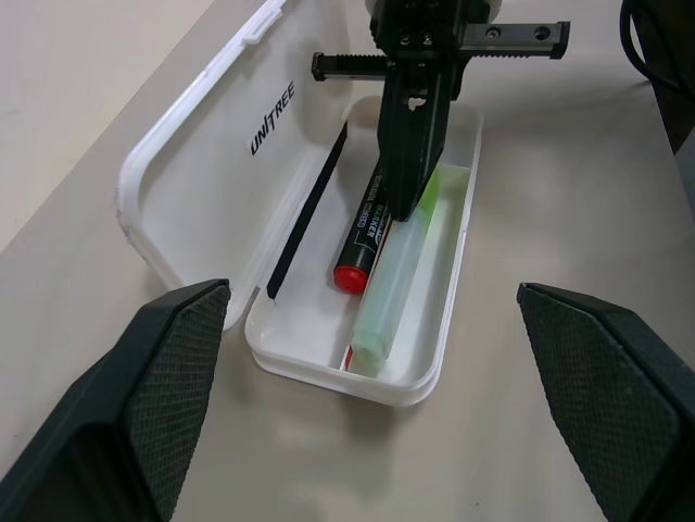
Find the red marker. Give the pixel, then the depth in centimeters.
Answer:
(363,233), 20.4 centimeters

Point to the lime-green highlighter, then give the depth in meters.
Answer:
[397, 288], 0.189 meters

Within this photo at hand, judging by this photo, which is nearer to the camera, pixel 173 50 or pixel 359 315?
pixel 359 315

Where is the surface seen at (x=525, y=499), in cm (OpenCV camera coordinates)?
(6.4, 8.4, 14.8)

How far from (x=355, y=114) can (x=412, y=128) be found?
0.10m

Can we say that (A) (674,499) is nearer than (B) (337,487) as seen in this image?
Yes

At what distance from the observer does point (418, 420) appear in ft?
0.55

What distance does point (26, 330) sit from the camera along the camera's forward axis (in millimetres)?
222

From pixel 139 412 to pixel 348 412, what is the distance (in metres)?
0.12

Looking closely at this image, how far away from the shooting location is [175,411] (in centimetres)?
7.1

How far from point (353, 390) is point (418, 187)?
93mm

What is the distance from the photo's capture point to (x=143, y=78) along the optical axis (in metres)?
0.36

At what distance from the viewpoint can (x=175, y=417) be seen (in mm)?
71

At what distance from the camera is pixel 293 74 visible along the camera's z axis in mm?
209

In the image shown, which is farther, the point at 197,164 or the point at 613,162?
the point at 613,162

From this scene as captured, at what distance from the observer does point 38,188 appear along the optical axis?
0.949ft

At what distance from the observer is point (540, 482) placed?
15.0cm

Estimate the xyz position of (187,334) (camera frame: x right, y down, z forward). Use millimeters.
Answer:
(-29, 13, 77)

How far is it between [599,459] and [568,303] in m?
0.03
